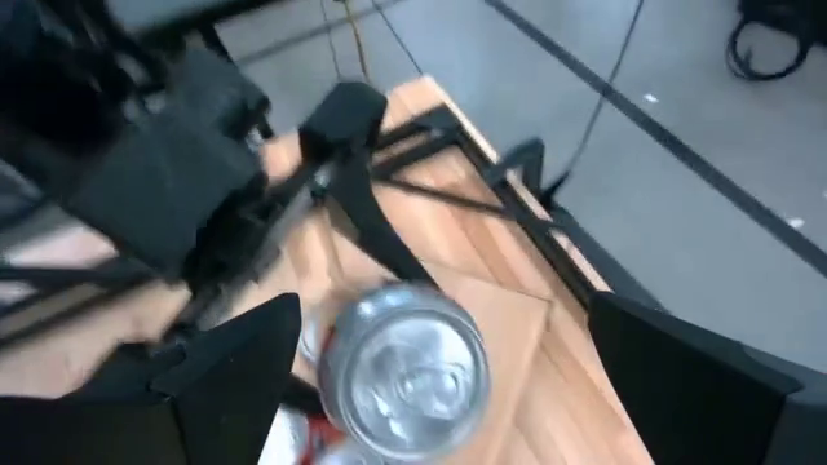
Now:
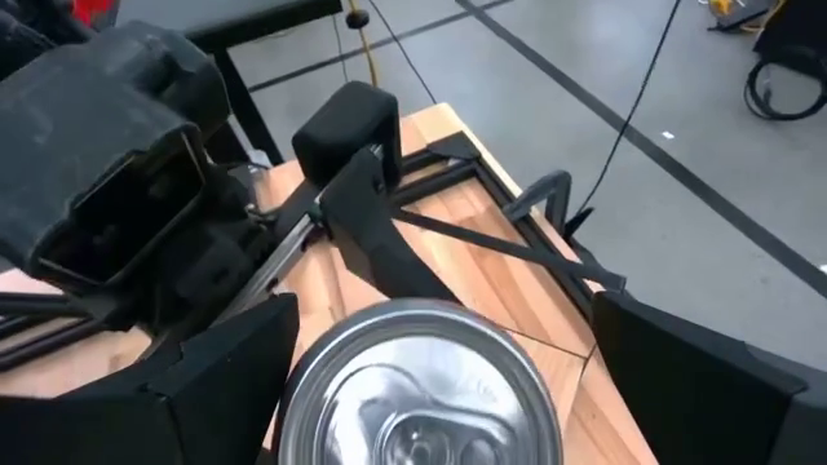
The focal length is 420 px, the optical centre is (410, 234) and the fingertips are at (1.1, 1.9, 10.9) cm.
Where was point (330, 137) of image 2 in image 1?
[332, 134]
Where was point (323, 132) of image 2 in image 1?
[326, 129]
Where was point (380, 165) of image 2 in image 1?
[364, 141]
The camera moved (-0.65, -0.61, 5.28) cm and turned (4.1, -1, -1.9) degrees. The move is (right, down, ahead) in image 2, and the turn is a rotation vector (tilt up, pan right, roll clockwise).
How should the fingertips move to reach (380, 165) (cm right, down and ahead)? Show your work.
Match in image 1: (364, 141)
Lens distortion: small
Corrected for the turn = (364, 141) rotated by (-4.1, 1, 1.9) degrees = (375, 171)
Disparity in y = 171 - 165 = 6 px, too small to triangulate
Depth ≈ 15.9 cm
Right of the camera = (x - centre x) × depth / focal length = (380 - 410) × 15.9 / 420 = -1.1 cm
Down from the camera = (y - centre y) × depth / focal length = (165 - 234) × 15.9 / 420 = -2.6 cm
From the fingertips = (right, down, depth) - fingertips = (-1.1, -2.6, 15.9) - (1.1, 1.9, 10.9) = (-2.2, -4.5, 5.0) cm
Is that point where the fingertips would close? no
